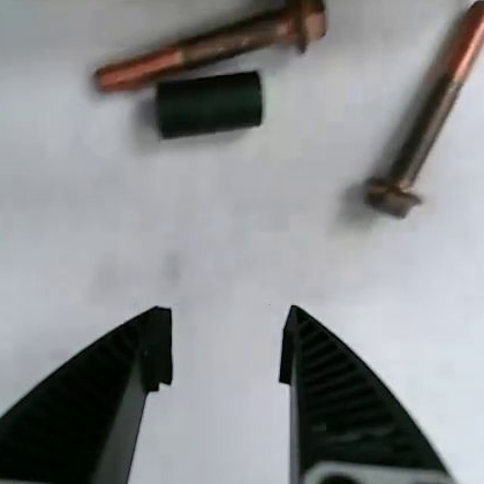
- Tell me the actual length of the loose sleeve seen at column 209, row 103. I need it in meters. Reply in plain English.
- I'd say 0.036 m.
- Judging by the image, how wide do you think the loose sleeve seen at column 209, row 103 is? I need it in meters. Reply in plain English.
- Best guess: 0.018 m.
